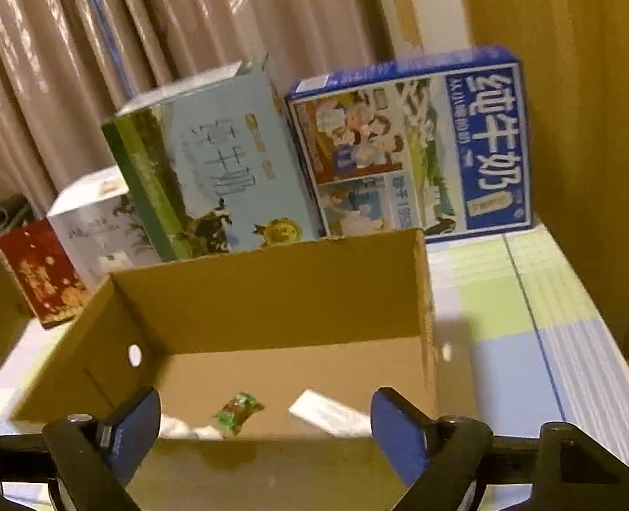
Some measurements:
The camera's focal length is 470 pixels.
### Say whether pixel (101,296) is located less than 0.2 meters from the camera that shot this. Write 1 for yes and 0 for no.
0

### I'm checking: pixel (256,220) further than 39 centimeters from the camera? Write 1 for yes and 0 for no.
1

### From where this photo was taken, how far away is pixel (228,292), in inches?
about 18.7 inches

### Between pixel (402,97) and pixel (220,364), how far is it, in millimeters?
about 364 millimeters

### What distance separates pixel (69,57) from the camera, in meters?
about 1.295 meters

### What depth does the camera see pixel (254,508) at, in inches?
about 12.2 inches

